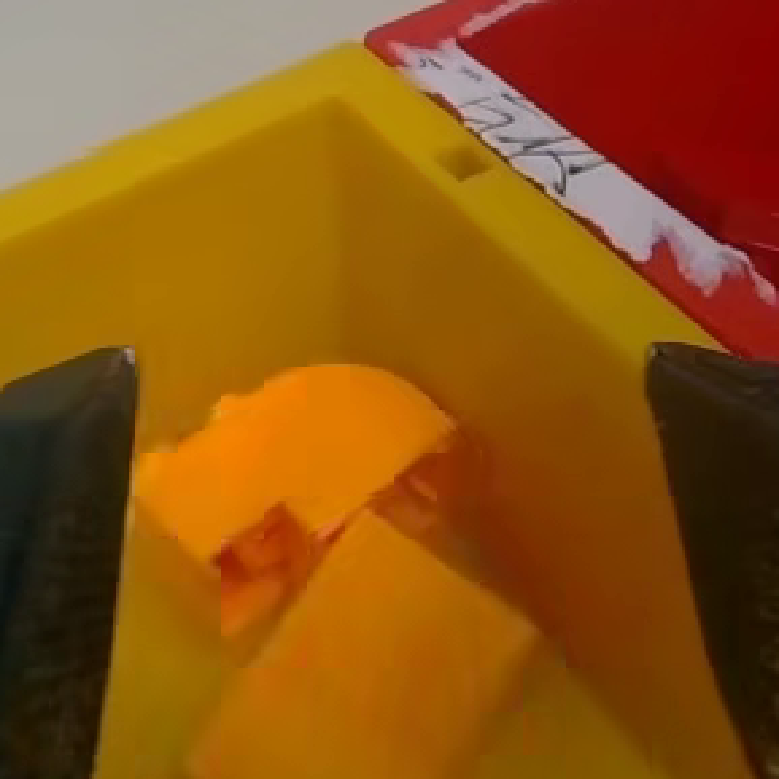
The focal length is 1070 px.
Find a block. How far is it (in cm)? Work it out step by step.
Pixel: (284, 446)
Endpoints: (186, 550), (413, 386)
Size in pixels = sqrt((413 - 186)^2 + (550 - 386)^2) = 280 px
Physical size ≈ 4.5 cm
Depth = focal length * physical size / size in pixels = 1070 * 4.5 / 280 = 17.2 cm
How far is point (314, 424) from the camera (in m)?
0.173
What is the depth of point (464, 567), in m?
0.180
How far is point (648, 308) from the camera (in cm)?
12.9
